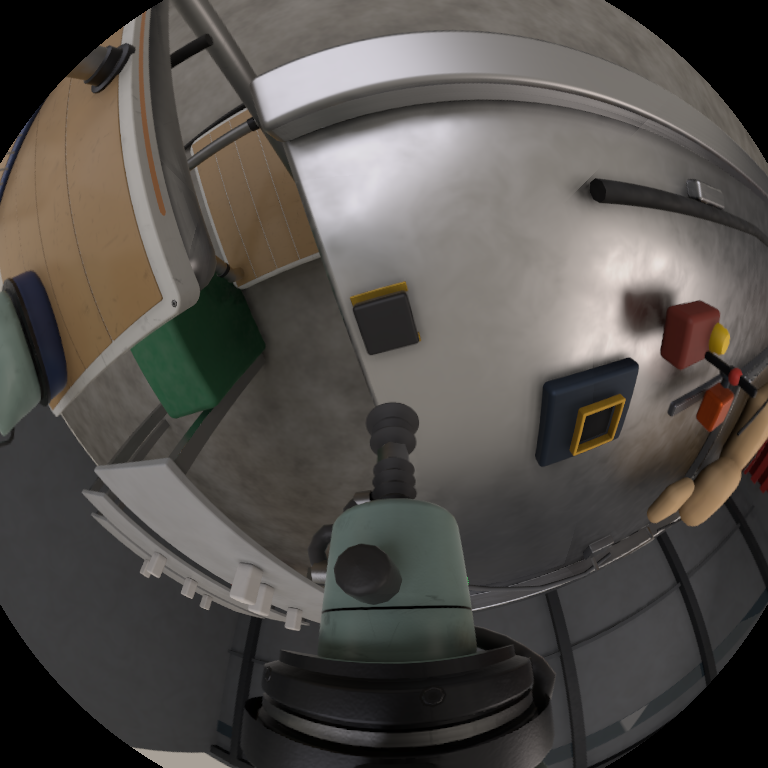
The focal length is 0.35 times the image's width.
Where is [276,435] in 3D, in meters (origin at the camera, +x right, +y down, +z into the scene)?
(-0.644, 0.309, 1.491)

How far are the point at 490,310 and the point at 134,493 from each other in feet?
4.15

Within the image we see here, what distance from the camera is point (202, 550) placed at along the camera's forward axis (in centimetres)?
85.9

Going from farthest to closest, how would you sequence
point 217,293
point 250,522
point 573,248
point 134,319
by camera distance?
1. point 250,522
2. point 217,293
3. point 573,248
4. point 134,319

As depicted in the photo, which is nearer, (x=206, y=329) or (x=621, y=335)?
(x=621, y=335)

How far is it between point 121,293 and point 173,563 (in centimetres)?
222.5

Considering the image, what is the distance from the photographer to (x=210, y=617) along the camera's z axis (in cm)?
275.2

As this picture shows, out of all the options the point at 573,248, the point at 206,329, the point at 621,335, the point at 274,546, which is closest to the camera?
the point at 573,248

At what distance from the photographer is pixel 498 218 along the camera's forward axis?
0.20 metres

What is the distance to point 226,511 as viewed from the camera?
206.4 centimetres

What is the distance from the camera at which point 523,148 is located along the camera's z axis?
160 millimetres

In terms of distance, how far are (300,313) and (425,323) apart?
97.4cm

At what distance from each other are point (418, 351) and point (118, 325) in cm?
28.7

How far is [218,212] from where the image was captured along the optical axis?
2.412ft

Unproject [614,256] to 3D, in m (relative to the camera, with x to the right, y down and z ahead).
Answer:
(0.272, -0.150, 0.205)

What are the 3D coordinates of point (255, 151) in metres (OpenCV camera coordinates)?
(-0.464, -0.840, 0.622)

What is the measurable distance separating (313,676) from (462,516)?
50.3 cm

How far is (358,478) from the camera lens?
5.503 ft

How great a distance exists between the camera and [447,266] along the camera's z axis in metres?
0.23

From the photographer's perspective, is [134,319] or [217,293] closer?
[134,319]

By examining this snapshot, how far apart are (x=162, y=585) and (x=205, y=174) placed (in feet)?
16.81

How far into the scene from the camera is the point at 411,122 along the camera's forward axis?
0.16 metres

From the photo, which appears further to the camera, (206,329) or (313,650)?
(313,650)
